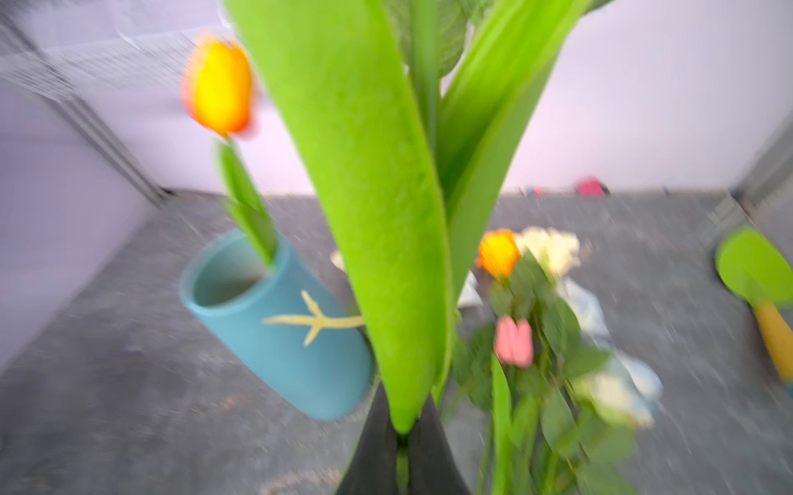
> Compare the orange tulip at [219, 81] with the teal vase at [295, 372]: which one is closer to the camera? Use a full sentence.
The nearer to the camera, of the orange tulip at [219, 81] and the teal vase at [295, 372], is the orange tulip.
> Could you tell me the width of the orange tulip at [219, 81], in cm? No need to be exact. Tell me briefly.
The orange tulip at [219, 81] is roughly 4 cm across.
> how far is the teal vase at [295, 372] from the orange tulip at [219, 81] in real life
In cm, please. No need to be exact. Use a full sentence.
In the real scene, the orange tulip at [219, 81] and the teal vase at [295, 372] are separated by 19 cm, point to point.
